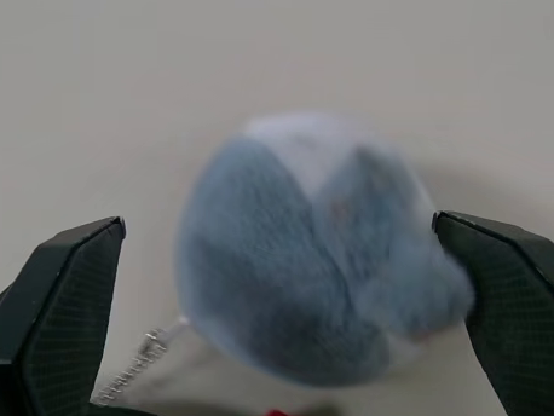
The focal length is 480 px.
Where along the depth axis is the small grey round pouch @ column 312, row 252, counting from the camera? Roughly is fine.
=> I'd say 10cm.
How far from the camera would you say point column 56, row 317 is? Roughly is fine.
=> Roughly 7cm from the viewpoint.
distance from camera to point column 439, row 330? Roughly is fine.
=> That's 10cm.
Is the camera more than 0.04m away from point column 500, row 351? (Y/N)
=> Y
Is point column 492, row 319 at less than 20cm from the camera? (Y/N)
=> Y
